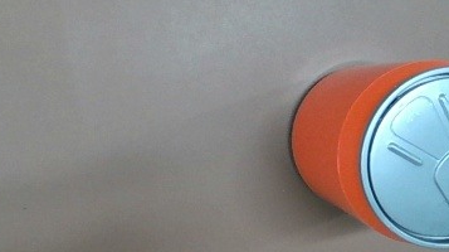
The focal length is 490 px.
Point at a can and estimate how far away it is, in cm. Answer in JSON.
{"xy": [424, 148], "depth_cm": 43.5}
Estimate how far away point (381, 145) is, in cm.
43.3
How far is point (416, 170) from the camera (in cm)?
43.8
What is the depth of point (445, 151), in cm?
43.7
